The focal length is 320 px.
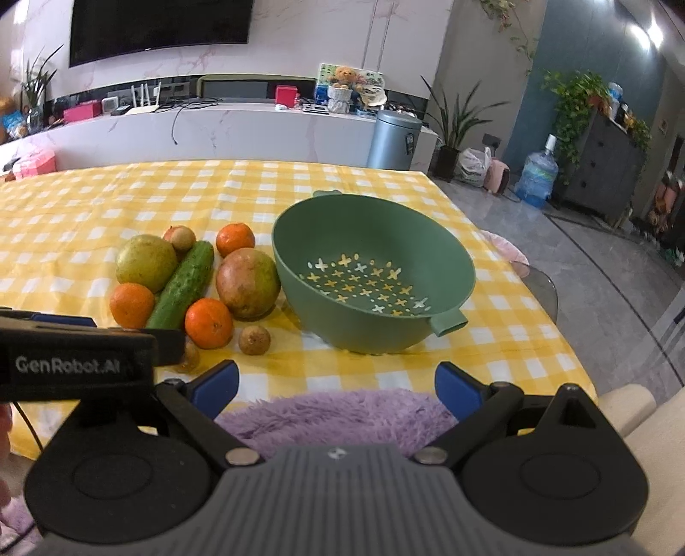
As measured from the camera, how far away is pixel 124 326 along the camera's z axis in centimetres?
24.6

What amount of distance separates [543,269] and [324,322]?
1.491m

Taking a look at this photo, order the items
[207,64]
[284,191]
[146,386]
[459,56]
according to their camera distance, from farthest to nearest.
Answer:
1. [459,56]
2. [207,64]
3. [284,191]
4. [146,386]

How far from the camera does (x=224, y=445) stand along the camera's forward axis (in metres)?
0.061

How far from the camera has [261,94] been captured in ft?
5.368

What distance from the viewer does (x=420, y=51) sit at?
5.110 ft

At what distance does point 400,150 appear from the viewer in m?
1.526

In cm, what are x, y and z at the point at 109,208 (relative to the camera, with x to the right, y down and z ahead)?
(-36.5, -12.9, 40.5)

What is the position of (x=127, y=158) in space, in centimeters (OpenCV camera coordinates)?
(-121.3, -74.8, 143.8)

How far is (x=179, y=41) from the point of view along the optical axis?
121.4 cm

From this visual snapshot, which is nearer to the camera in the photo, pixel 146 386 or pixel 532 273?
pixel 146 386

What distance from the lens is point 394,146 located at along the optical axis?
1.511 m

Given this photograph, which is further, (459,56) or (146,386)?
(459,56)

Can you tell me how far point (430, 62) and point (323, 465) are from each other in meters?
2.225

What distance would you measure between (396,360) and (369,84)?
73.71 inches

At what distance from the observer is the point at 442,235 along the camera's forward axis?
0.339m

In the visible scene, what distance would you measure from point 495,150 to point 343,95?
1.281m

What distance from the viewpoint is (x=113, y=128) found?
1299 millimetres

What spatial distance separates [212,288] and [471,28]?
7.491 ft

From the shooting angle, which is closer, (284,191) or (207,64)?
(284,191)

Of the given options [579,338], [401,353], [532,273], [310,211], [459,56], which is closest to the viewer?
[401,353]

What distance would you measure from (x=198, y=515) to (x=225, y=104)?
1.942m

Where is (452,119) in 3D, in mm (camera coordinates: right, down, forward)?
(750, -1124, 1821)
